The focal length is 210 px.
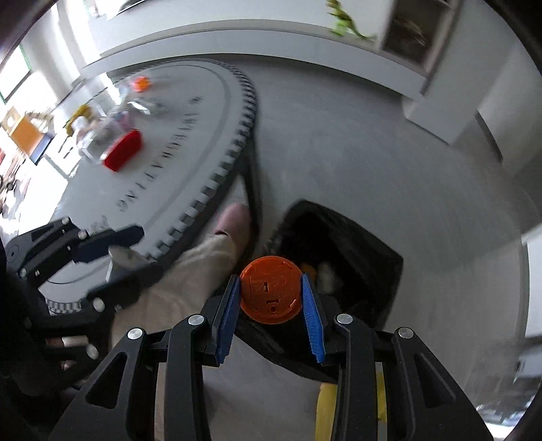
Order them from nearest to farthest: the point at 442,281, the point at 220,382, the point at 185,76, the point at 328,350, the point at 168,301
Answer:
the point at 328,350 → the point at 168,301 → the point at 185,76 → the point at 220,382 → the point at 442,281

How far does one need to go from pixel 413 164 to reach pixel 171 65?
1164mm

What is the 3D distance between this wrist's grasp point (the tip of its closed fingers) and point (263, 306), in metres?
0.023

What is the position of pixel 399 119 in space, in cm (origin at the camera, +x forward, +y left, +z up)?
(100.8, -82.4, 69.8)

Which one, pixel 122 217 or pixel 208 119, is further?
pixel 208 119

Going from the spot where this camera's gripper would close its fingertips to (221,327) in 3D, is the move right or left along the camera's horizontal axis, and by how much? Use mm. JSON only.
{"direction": "left", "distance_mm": 20}

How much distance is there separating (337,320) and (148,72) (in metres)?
0.816

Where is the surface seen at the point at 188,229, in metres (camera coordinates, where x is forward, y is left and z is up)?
(0.259, 0.109, 0.000)

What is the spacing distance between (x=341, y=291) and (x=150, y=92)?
802 mm

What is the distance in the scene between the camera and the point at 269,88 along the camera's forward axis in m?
1.080

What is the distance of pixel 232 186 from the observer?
0.307 meters

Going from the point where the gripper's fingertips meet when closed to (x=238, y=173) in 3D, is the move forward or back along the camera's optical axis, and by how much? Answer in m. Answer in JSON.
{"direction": "forward", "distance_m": 0.185}

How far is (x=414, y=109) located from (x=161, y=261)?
1462 millimetres

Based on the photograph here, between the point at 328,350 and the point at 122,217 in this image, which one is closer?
the point at 328,350

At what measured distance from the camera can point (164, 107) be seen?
14.13 inches

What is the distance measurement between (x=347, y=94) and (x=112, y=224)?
4.600ft

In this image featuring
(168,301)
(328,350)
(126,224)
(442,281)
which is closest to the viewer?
(328,350)

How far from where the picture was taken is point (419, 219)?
0.748 metres

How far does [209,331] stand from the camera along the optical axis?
68 millimetres

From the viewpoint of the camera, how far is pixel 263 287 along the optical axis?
0.110 metres

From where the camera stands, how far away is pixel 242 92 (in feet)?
1.211

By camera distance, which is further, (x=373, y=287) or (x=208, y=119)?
(x=373, y=287)

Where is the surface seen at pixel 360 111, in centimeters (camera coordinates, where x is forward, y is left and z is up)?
(100.9, -53.0, 69.4)

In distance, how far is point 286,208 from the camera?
0.767 m

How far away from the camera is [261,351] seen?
14.84 inches

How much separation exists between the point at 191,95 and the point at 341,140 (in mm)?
762

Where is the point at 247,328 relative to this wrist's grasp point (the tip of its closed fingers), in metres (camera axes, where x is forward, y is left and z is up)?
(0.252, 0.048, -0.163)
